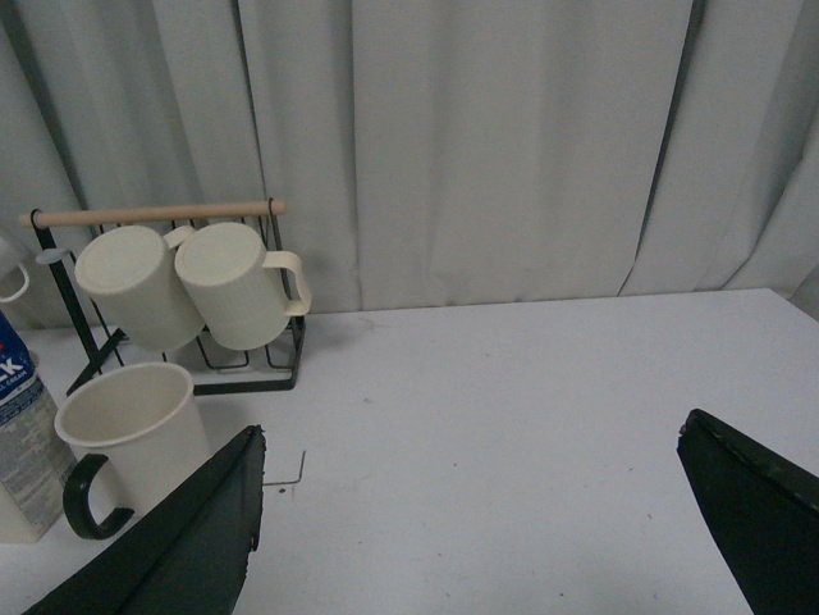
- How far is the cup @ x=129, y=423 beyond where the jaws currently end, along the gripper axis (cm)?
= 25
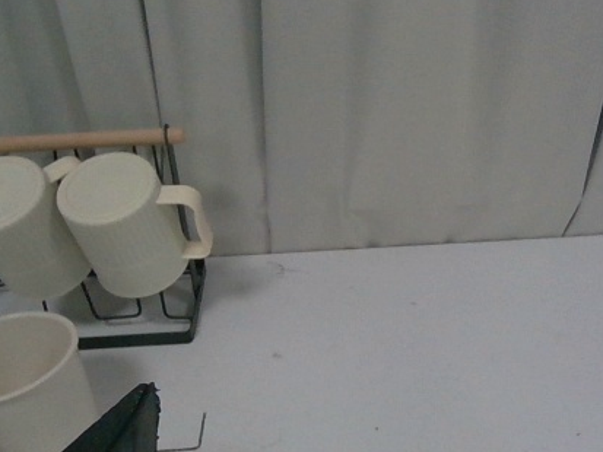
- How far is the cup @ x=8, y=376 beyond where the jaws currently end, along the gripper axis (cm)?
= 25
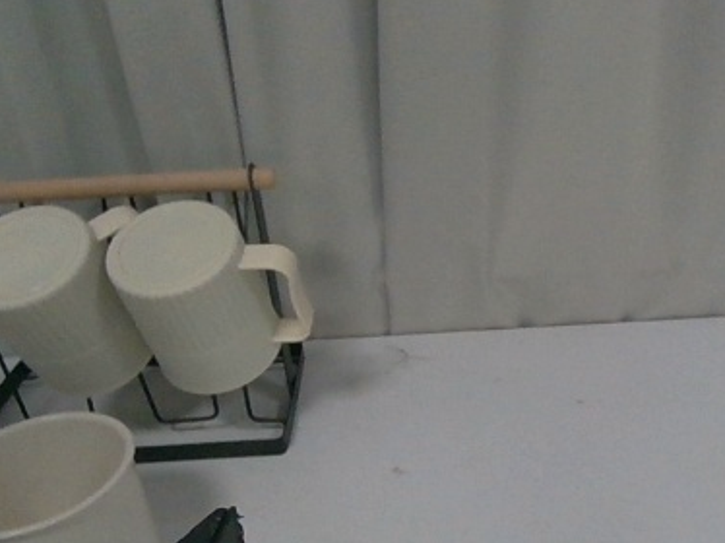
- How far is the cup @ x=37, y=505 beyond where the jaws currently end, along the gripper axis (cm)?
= 25
